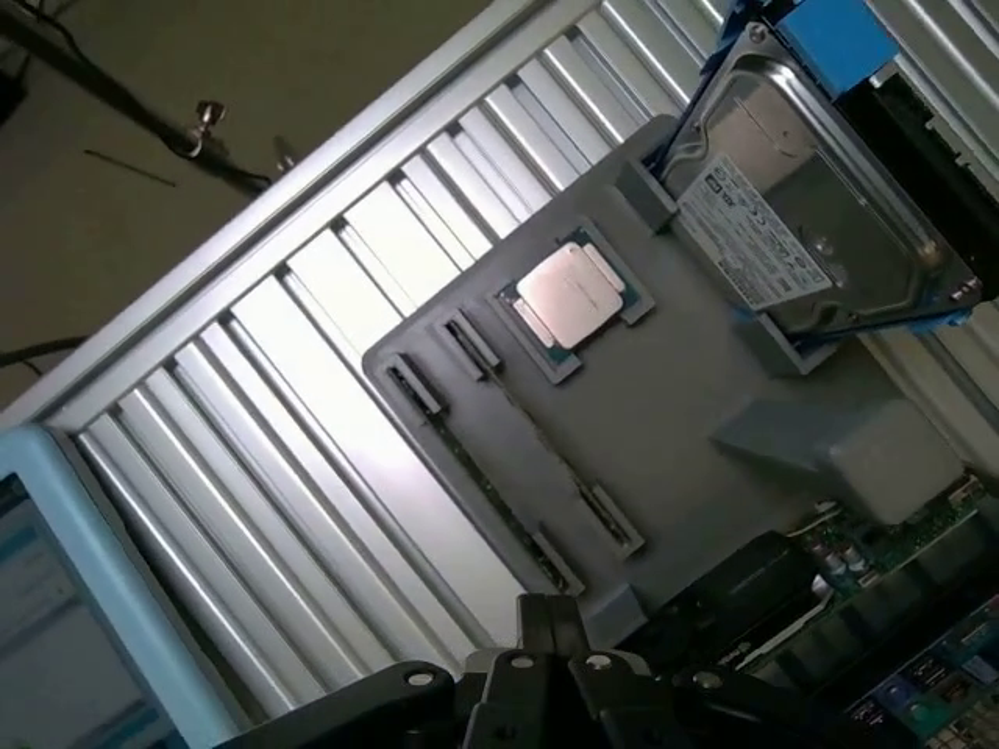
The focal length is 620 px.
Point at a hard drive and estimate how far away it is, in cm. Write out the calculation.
Position in the image: (817, 242)
Endpoints: (697, 99), (884, 323)
Apparent size = sqrt((884 - 697)^2 + (323 - 99)^2) = 292 px
Actual size: about 10.0 cm
Distance = focal length * actual size / apparent size = 620 * 10.0 / 292 = 21.2 cm
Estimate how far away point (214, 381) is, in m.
0.332
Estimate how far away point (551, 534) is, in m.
0.311
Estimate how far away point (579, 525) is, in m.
0.311
